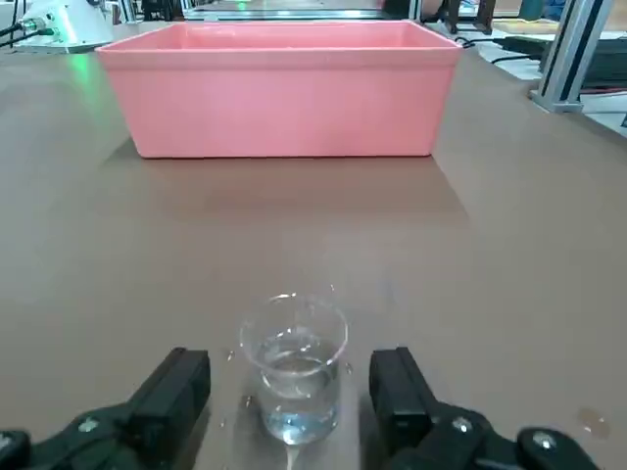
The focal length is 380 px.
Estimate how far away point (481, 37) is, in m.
1.136
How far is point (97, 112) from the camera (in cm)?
52.3
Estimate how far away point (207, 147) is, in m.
0.374
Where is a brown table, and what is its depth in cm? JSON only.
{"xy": [509, 255], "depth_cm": 25.3}
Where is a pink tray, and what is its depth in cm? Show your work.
Position in the image: (279, 93)
Opposite edges: (115, 90), (449, 87)
Size in the image = √((449 − 115)² + (90 − 87)²) = 334 px
Real size ≈ 30.0 cm
Depth = focal length × real size ÷ size in the image = 380 × 30.0 ÷ 334 = 34.1 cm
